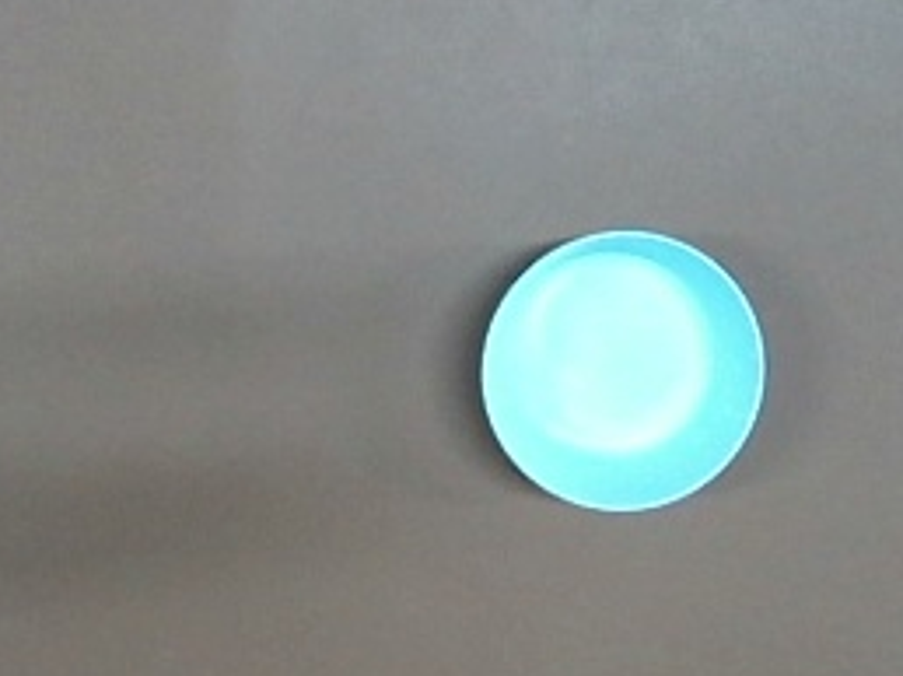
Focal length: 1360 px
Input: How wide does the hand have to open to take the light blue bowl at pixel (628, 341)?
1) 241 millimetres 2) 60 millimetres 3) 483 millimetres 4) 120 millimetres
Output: 4
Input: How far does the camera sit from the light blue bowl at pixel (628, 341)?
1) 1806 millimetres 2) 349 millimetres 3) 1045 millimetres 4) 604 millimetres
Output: 4
